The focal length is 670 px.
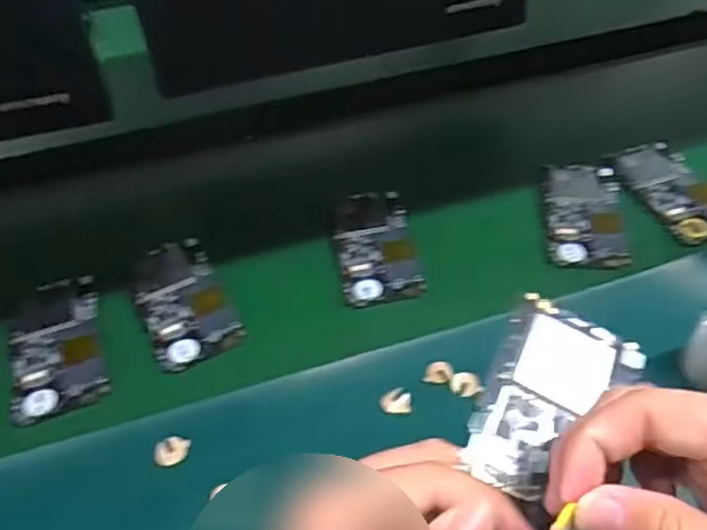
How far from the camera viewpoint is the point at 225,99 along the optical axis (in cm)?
66.3

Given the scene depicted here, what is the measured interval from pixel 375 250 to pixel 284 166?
208 mm

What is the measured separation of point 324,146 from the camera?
72.6 centimetres

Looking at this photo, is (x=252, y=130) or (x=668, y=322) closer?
(x=668, y=322)

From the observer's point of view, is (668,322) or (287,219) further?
(287,219)

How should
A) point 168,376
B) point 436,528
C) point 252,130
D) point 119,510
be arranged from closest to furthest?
point 436,528, point 119,510, point 168,376, point 252,130

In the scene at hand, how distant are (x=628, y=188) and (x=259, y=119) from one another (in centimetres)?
36.4

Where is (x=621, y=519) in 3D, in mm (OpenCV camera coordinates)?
(92, 88, 229)

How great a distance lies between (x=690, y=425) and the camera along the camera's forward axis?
22.1 cm

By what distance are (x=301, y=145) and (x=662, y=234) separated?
36.7cm

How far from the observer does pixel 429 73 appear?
73.1 centimetres

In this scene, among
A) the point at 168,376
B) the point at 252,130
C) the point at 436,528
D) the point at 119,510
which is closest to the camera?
the point at 436,528

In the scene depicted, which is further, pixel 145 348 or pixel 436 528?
pixel 145 348

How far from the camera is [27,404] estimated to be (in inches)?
18.81

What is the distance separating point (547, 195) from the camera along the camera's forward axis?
1.940 ft

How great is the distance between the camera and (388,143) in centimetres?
75.5

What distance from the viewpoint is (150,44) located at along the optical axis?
23.84 inches

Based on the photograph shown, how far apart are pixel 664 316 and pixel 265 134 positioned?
0.420 metres

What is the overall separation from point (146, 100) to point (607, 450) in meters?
0.526

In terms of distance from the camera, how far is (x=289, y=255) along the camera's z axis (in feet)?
1.807

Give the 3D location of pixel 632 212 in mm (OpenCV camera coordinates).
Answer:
(243, -46, 578)

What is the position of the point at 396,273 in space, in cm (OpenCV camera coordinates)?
(3.4, 0.7, 53.5)

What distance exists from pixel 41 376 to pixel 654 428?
423mm
